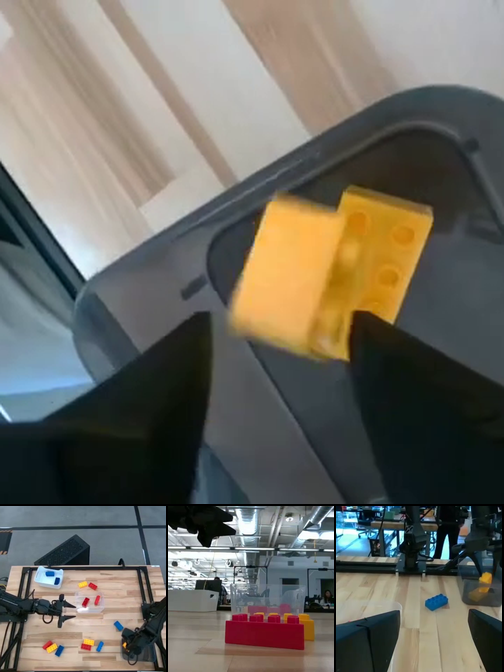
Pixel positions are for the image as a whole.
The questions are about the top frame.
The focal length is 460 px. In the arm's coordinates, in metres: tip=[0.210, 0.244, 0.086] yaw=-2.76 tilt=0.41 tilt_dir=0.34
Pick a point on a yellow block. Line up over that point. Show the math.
Yellow block: pixel (323, 273)
Spot straight below the gripper: (308, 295)
Offset right in the image: about 0.004 m
Offset up in the image: about 0.006 m
Image right, in the arm's axes = (cos(yaw), sin(yaw)) = (cos(-2.76), sin(-2.76)) = (-0.928, -0.372)
Image up, in the arm's axes = (-sin(yaw), cos(yaw)) = (0.372, -0.928)
Move = offset right * image right + offset up * image up = 0.004 * (-0.928, -0.372) + 0.006 * (0.372, -0.928) = (-0.001, -0.007) m
New position = tip + move = (0.210, 0.244) + (-0.001, -0.007) = (0.209, 0.237) m
Length of the move = sqrt((-0.001)^2 + (-0.007)^2) = 0.007 m
Lined up before moving (within 0.02 m)? 0.007 < 0.02, so yes
